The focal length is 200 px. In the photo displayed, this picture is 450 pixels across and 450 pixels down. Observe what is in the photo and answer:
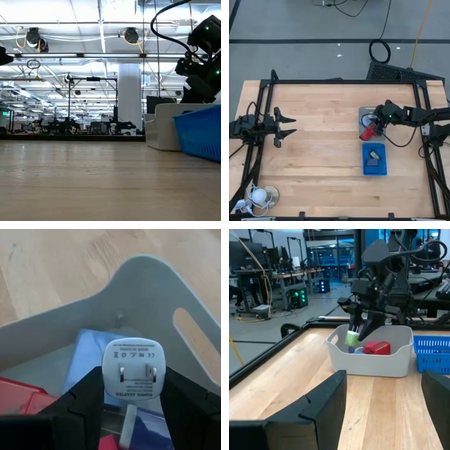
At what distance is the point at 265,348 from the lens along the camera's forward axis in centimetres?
284.6

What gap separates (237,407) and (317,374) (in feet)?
0.551

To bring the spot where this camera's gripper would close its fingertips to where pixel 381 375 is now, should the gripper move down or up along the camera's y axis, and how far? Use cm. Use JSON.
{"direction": "down", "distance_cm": 6.2}

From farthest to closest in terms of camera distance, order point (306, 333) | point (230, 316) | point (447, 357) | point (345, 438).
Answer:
1. point (230, 316)
2. point (306, 333)
3. point (447, 357)
4. point (345, 438)

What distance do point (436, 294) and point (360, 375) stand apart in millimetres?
653

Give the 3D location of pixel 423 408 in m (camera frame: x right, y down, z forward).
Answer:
(0.148, 0.123, 0.333)

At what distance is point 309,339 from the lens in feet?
2.294

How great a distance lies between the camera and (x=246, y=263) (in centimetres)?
389.5

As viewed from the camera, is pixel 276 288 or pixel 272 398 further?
pixel 276 288

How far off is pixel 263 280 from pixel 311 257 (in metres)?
1.451

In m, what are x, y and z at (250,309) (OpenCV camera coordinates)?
(-1.764, -0.598, 4.249)

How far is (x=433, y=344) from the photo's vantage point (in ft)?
1.642

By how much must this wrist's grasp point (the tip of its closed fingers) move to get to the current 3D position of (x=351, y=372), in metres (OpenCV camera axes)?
(0.004, 0.055, 0.350)

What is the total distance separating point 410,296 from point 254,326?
3.615 m

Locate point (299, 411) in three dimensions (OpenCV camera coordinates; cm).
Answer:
(-1.2, 2.3, 6.4)

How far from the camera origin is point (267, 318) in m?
4.268

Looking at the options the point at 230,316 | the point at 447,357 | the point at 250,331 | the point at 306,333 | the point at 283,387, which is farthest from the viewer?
the point at 230,316

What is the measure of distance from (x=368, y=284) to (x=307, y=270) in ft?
15.771

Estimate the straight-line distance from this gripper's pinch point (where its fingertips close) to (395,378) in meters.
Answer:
0.347

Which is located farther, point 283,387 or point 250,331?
point 250,331

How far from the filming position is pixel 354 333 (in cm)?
49.4

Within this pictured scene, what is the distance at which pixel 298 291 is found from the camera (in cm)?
462.1

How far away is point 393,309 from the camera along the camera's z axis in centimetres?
45.3

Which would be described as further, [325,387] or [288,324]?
[288,324]

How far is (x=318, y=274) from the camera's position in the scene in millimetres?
5242

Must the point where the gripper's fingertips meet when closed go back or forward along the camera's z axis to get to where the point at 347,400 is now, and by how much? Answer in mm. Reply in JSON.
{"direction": "forward", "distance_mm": 273}

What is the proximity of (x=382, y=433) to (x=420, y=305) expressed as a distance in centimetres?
82.3
